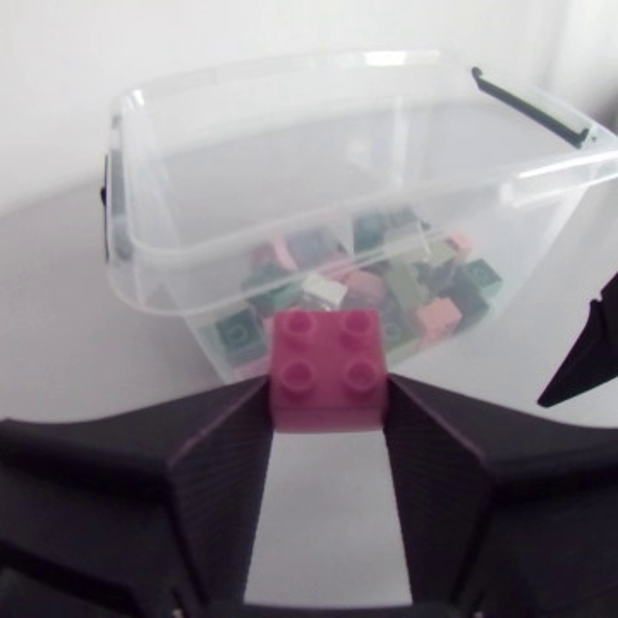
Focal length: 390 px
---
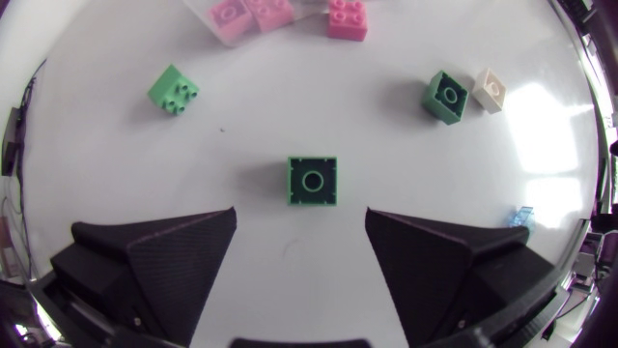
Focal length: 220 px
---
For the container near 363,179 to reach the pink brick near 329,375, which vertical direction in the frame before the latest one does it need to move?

down

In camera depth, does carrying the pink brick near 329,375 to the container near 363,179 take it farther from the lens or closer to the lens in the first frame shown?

farther

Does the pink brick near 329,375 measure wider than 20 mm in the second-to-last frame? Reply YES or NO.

YES.

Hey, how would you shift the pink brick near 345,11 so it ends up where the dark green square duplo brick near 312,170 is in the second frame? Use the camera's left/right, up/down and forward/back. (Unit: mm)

31 to the left, 129 down and 15 back

